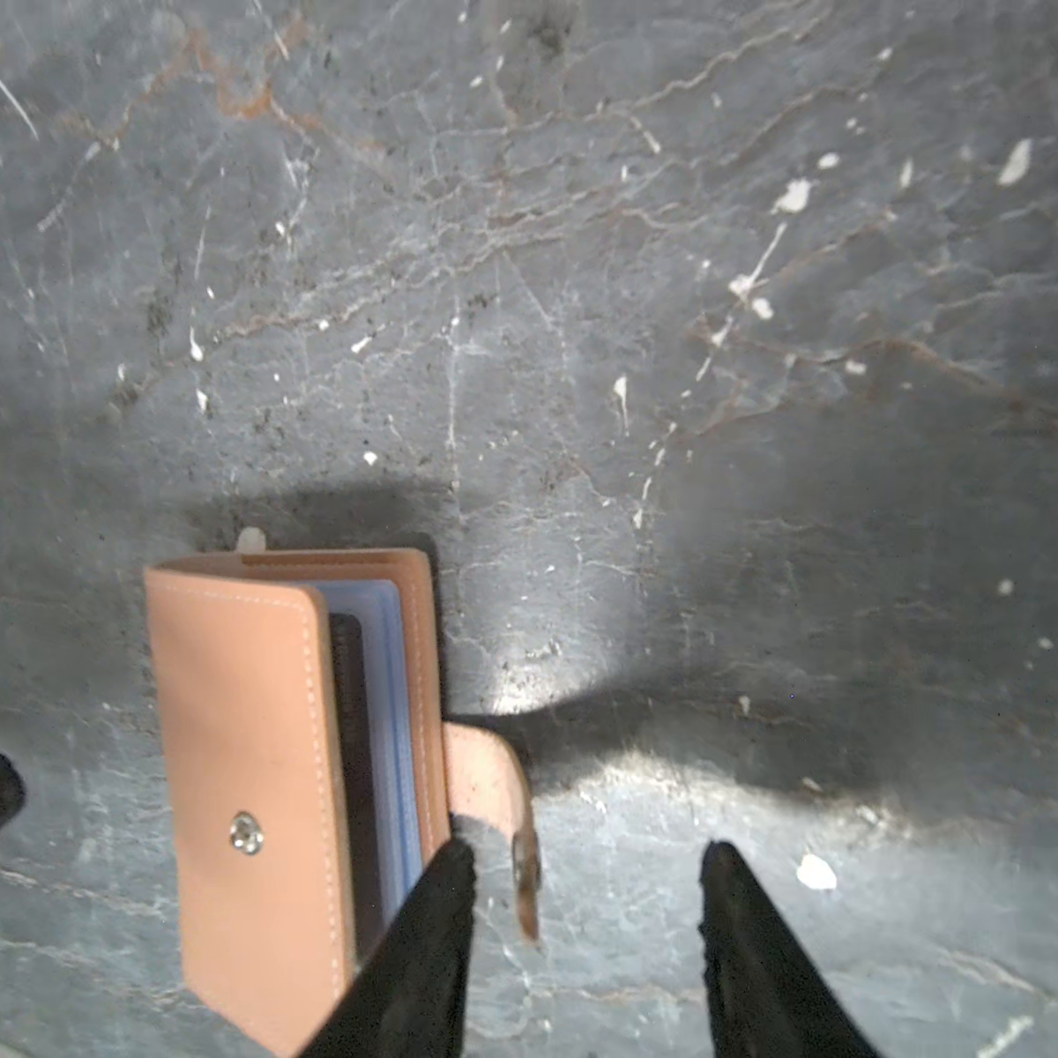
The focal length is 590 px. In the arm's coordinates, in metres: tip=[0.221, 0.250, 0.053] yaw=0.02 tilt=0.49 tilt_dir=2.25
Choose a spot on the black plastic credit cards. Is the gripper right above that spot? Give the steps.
Black plastic credit cards: pixel (354, 778)
Spot straight below the gripper: (642, 746)
Offset right in the image ≈ -0.055 m
Offset up in the image ≈ -0.001 m
Image right, in the arm's axes = (cos(yaw), sin(yaw)) = (cos(0.02), sin(0.02)) = (1.000, 0.020)
Image up, in the arm's axes = (-sin(yaw), cos(yaw)) = (-0.020, 1.000)
Move = offset right * image right + offset up * image up = -0.055 * (1.000, 0.020) + (-0.001) * (-0.020, 1.000) = (-0.055, -0.002) m
Target = tip + move = (0.221, 0.250) + (-0.055, -0.002) = (0.166, 0.248) m
Length of the move = sqrt((-0.055)^2 + (-0.002)^2) = 0.055 m
Lined up (within 0.02 m)? 0.055 >= 0.02, so no
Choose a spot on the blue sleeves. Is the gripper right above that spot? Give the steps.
Blue sleeves: pixel (390, 716)
Spot straight below the gripper: (642, 746)
Offset right in the image ≈ -0.054 m
Offset up in the image ≈ 0.008 m
Image right, in the arm's axes = (cos(yaw), sin(yaw)) = (cos(0.02), sin(0.02)) = (1.000, 0.020)
Image up, in the arm's axes = (-sin(yaw), cos(yaw)) = (-0.020, 1.000)
Move = offset right * image right + offset up * image up = -0.054 * (1.000, 0.020) + 0.008 * (-0.020, 1.000) = (-0.054, 0.007) m
Target = tip + move = (0.221, 0.250) + (-0.054, 0.007) = (0.167, 0.257) m
Length of the move = sqrt((-0.054)^2 + 0.007^2) = 0.054 m
Lined up (within 0.02 m)? 0.054 >= 0.02, so no
